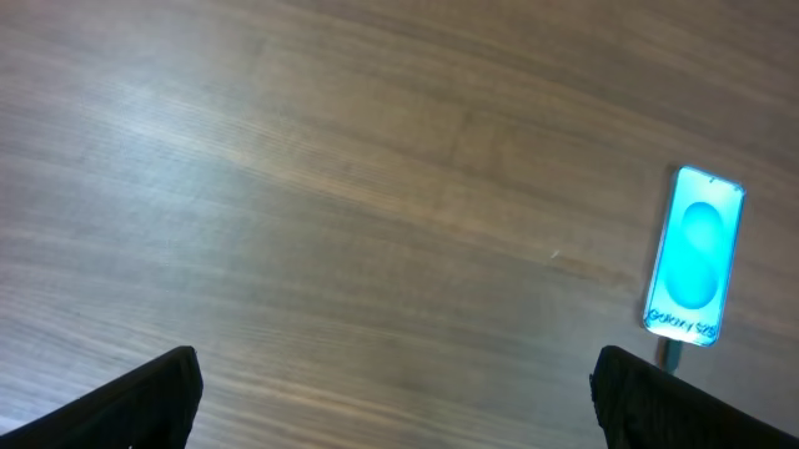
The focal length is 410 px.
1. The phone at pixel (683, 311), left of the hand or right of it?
right
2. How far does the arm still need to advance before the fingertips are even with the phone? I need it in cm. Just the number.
20.5
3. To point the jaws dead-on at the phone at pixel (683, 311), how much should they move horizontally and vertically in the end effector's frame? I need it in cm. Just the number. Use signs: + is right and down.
(24.2, 14.4)
